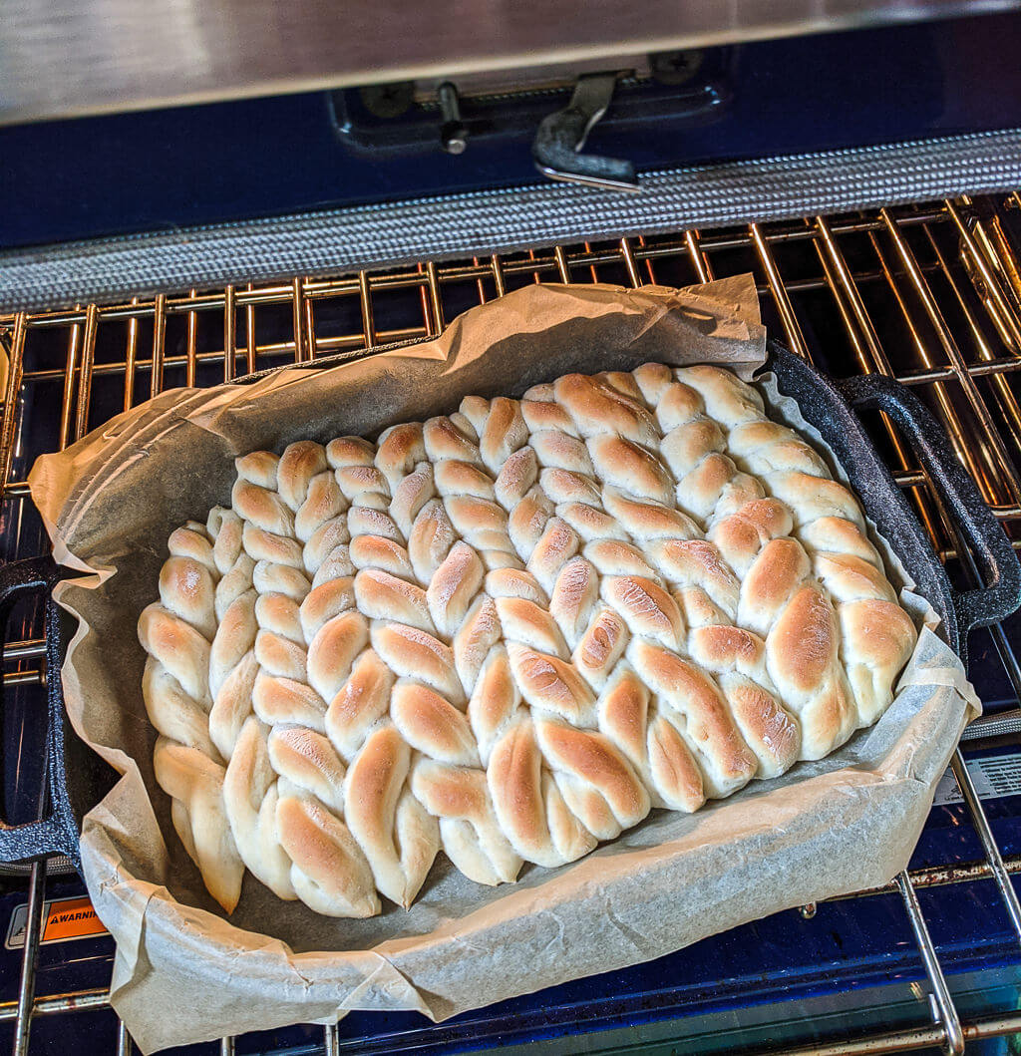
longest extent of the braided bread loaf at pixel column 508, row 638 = 31 centimeters
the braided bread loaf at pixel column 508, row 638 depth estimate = 61 centimeters
